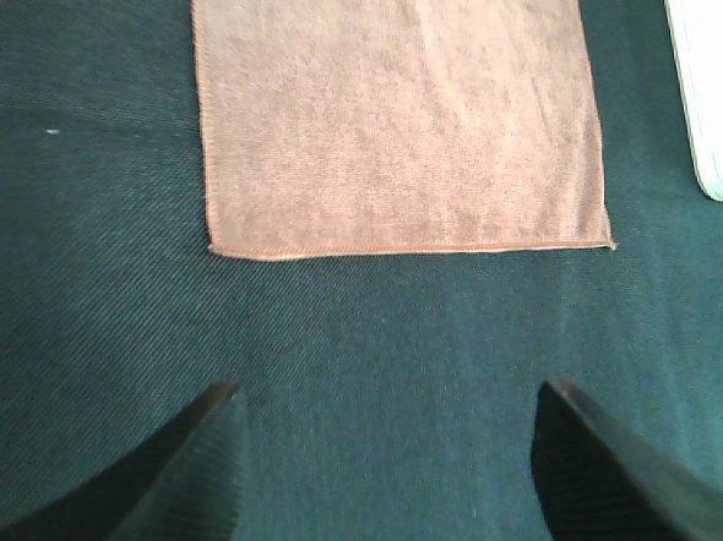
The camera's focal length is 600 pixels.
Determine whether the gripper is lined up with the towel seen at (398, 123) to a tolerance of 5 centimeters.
yes
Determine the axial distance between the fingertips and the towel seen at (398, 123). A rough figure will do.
0.26 meters in the pointing direction.
